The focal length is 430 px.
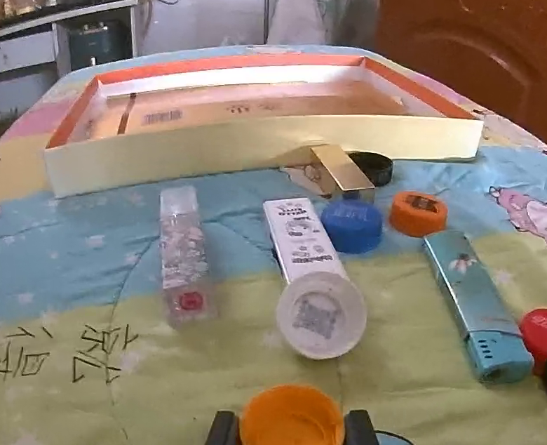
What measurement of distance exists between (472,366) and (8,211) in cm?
26.7

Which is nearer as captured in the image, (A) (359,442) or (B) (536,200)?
(A) (359,442)

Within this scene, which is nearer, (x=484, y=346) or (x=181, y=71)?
(x=484, y=346)

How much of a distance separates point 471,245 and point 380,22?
1.120 meters

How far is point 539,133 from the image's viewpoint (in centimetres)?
65.5

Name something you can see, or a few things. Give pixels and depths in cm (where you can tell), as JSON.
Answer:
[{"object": "clear rectangular bottle", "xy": [186, 260]}, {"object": "white box", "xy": [301, 236], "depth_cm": 19.0}, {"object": "black ring", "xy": [372, 166]}, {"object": "teal flat box", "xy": [474, 305], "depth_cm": 15.3}, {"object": "open-side-up orange bottle cap", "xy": [292, 442], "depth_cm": 10.8}, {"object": "round white lid", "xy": [320, 313], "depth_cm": 14.8}]

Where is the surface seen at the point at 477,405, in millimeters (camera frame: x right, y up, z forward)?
(69, -59, 124)

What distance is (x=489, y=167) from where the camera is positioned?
0.923ft

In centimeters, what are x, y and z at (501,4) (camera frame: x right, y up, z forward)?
(42.2, 45.0, 67.9)

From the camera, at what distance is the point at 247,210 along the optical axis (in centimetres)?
22.7

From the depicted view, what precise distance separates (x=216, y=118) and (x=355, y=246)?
19.6cm

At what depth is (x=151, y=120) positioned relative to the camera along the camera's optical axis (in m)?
0.346

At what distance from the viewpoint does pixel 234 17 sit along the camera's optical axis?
2.013m

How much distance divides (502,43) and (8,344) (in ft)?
2.869

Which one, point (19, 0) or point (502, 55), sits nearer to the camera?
point (502, 55)

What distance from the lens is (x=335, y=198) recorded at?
0.226 m

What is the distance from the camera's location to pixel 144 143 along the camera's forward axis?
0.804 ft

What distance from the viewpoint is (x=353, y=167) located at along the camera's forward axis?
9.40 inches
